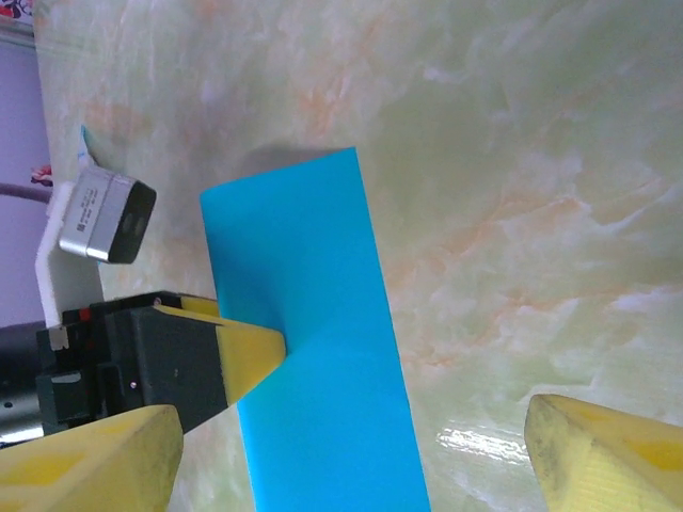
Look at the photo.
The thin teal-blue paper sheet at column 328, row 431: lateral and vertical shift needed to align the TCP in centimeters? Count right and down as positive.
[-1.0, 8.5]

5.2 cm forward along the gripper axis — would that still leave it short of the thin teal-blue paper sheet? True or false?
true

